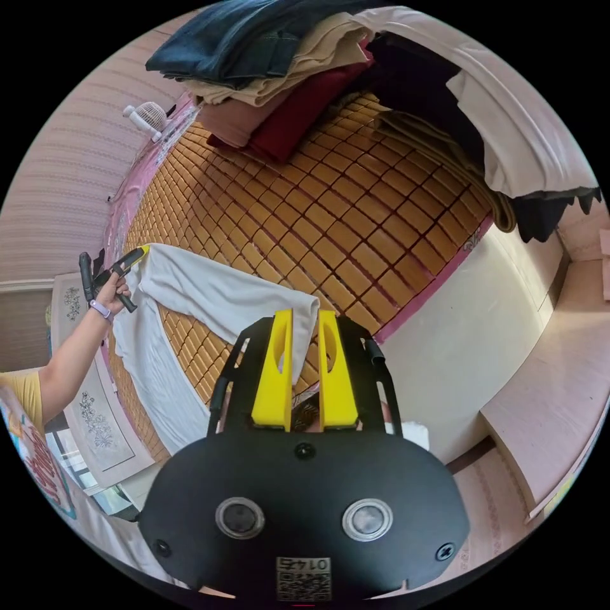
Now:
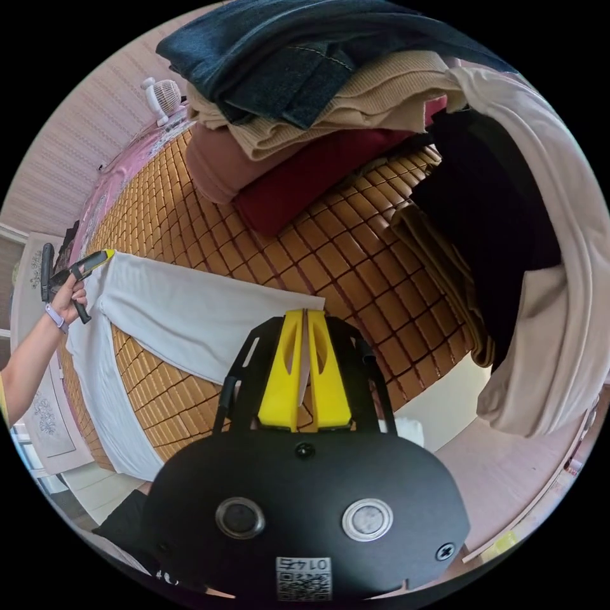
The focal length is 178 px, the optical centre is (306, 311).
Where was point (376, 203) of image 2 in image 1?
[360, 120]
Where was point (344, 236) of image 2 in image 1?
[341, 145]
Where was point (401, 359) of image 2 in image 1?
[423, 218]
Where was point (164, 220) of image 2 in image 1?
[191, 194]
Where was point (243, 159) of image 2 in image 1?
[249, 109]
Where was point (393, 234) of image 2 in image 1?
[380, 134]
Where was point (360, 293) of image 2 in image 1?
[368, 178]
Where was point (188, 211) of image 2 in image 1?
[211, 178]
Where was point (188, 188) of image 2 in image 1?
[205, 165]
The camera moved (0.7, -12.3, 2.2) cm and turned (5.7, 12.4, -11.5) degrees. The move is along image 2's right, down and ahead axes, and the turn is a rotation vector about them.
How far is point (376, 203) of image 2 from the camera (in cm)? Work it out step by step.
In image 1: (360, 120)
Lens distortion: too large to triangulate
Depth by eye ≈ 20.8 cm
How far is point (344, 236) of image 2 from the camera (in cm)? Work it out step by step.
In image 1: (341, 145)
Lens distortion: too large to triangulate
Depth by eye ≈ 20.9 cm
